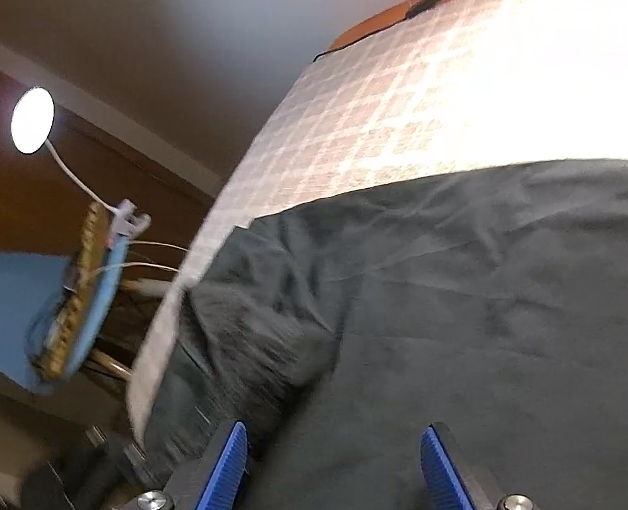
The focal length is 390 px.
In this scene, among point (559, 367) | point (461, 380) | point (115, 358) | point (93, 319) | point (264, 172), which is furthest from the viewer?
point (115, 358)

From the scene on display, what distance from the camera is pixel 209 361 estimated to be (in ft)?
0.656

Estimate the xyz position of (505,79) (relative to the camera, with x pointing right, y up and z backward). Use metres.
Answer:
(0.119, 0.118, -0.212)

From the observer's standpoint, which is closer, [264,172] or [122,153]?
[264,172]

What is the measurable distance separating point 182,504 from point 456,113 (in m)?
0.249

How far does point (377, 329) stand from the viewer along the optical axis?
176 millimetres

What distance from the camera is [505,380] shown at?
116 mm

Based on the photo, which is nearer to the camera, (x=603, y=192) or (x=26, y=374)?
(x=603, y=192)

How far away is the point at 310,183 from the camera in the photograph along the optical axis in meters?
0.331

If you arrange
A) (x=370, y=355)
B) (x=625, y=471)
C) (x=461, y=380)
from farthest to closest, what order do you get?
1. (x=370, y=355)
2. (x=461, y=380)
3. (x=625, y=471)

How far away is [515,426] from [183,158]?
162.1cm

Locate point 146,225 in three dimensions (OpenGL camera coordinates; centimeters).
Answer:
(-37.5, 7.8, -82.3)

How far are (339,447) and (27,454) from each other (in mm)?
1585

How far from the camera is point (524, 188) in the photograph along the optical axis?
154 mm

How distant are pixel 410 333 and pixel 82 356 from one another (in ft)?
2.290

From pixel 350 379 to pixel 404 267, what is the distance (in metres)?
0.059

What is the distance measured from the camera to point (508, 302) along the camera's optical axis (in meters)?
0.133

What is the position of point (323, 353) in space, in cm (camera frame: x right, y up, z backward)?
(0.5, -4.8, -18.7)

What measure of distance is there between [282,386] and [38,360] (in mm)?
829

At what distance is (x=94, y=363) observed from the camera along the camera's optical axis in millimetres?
786

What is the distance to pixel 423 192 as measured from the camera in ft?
0.664

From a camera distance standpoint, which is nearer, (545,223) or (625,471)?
(625,471)

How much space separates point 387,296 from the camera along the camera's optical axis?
0.601 ft
